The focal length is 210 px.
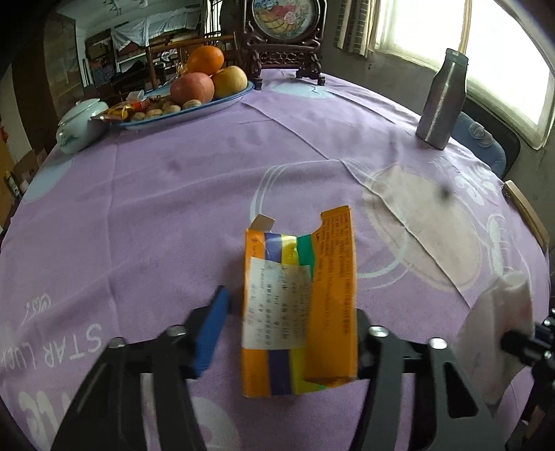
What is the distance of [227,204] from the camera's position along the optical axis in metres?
0.174

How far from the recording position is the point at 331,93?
42.7 cm

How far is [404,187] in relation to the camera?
20.5cm

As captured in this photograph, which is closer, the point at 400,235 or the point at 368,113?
the point at 400,235

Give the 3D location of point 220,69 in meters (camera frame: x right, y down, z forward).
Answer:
(-0.116, -0.336, 0.321)

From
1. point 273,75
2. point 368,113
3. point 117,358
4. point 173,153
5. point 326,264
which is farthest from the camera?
point 273,75

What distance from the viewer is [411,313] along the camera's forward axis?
120mm

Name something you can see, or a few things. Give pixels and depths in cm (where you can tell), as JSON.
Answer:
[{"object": "purple tablecloth", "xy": [156, 208], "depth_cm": 17.0}, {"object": "chair", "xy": [485, 142]}, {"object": "flattened orange carton", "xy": [300, 305], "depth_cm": 11.1}, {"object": "fruit plate", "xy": [194, 100], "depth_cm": 28.8}, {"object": "white lidded pot", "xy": [80, 125]}, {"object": "framed ornament", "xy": [284, 32]}]

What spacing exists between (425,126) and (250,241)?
15.94 inches

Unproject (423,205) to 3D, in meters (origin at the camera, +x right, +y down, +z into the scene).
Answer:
(0.155, -0.034, 0.189)

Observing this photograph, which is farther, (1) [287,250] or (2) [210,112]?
(2) [210,112]

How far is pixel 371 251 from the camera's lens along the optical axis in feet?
0.497

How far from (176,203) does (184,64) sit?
1.198 feet

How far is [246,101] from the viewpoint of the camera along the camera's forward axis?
35.0 centimetres

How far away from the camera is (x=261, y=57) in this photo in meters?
0.400

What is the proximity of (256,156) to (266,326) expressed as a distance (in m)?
0.179

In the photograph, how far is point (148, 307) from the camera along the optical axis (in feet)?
0.382

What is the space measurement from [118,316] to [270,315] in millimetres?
106
